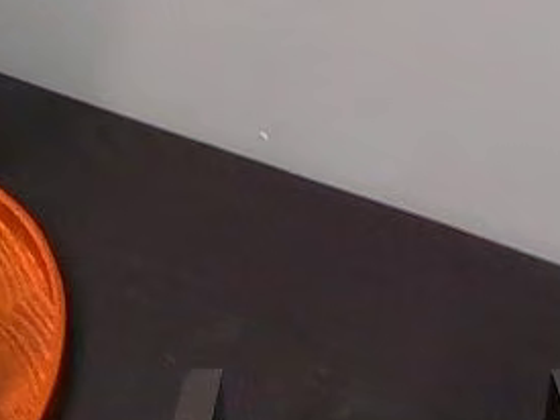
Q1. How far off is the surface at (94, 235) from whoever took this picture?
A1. 41.9 cm

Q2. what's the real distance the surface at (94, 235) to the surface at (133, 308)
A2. 6.1 cm

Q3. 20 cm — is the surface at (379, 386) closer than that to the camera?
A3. no

